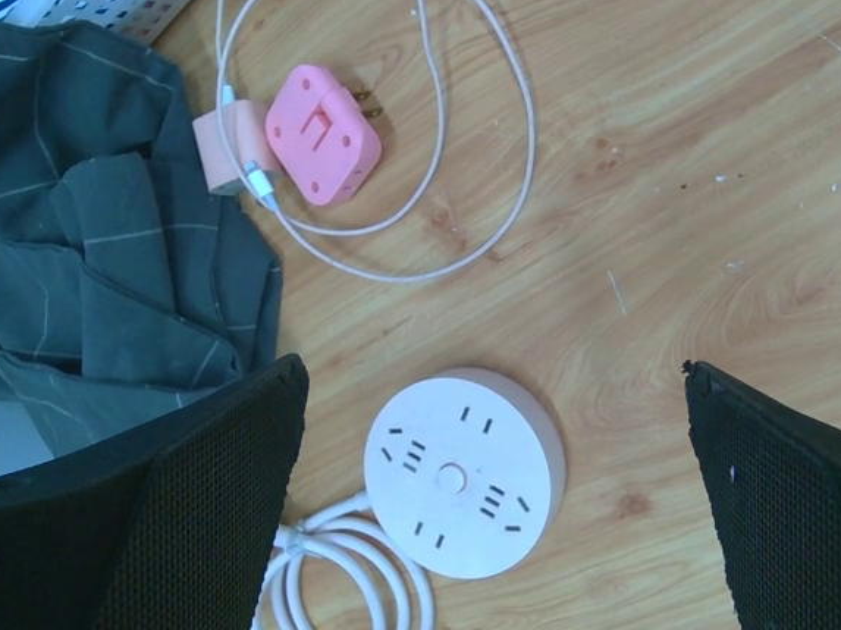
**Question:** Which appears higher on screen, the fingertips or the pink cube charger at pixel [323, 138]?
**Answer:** The pink cube charger at pixel [323, 138].

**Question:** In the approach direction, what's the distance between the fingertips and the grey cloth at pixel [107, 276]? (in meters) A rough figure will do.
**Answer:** 0.12 m.

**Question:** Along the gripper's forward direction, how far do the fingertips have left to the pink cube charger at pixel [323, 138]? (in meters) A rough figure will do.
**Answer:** 0.19 m.

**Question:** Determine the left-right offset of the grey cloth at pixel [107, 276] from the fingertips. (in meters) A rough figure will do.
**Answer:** Left: 0.20 m.

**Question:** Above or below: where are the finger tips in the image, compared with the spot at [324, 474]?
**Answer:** Above.

